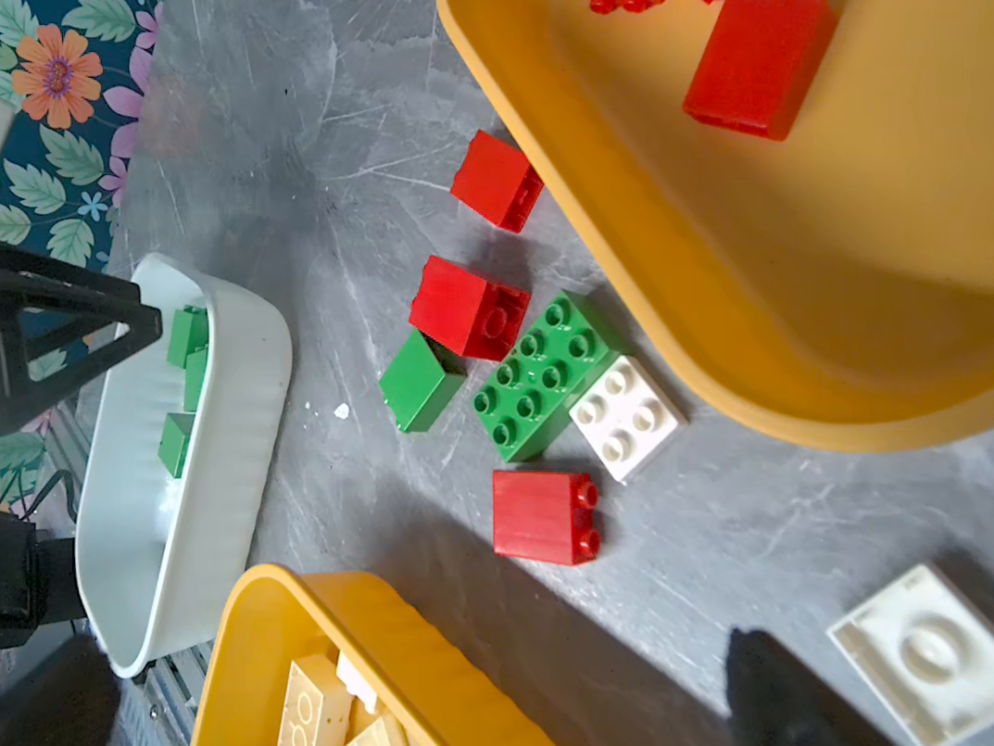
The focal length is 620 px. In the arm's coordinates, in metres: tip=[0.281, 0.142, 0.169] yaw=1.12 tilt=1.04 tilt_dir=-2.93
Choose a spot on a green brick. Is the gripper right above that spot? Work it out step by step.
Green brick: at (566, 352)
Going straight down, the gripper lands at: (761, 574)
Gap right in the picture ≈ -0.051 m
Gap up in the picture ≈ 0.073 m
Picture right, in the arm's axes = (cos(yaw), sin(yaw)) = (cos(1.12), sin(1.12)) = (0.436, 0.900)
Picture up, in the arm's axes = (-sin(yaw), cos(yaw)) = (-0.900, 0.436)
Move = gap right × picture right + gap up × picture up = -0.051 × (0.436, 0.900) + 0.073 × (-0.900, 0.436) = (-0.088, -0.014) m
Target = tip + move = (0.281, 0.142) + (-0.088, -0.014) = (0.193, 0.128) m
Distance to move = √((-0.088)² + (-0.014)²) = 0.089 m
Lined up (within 0.02 m)? 0.089 ≥ 0.02, so no
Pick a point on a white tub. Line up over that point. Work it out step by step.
White tub: at (177, 529)
Going straight down, the gripper lands at: (761, 574)
Gap right in the picture ≈ -0.292 m
Gap up in the picture ≈ 0.006 m
Picture right, in the arm's axes = (cos(yaw), sin(yaw)) = (cos(1.12), sin(1.12)) = (0.436, 0.900)
Picture up, in the arm's axes = (-sin(yaw), cos(yaw)) = (-0.900, 0.436)
Move = gap right × picture right + gap up × picture up = -0.292 × (0.436, 0.900) + 0.006 × (-0.900, 0.436) = (-0.133, -0.260) m
Target = tip + move = (0.281, 0.142) + (-0.133, -0.260) = (0.148, -0.118) m
Distance to move = √((-0.133)² + (-0.260)²) = 0.292 m
Lined up to begin with (within 0.02 m)? 0.292 ≥ 0.02, so no
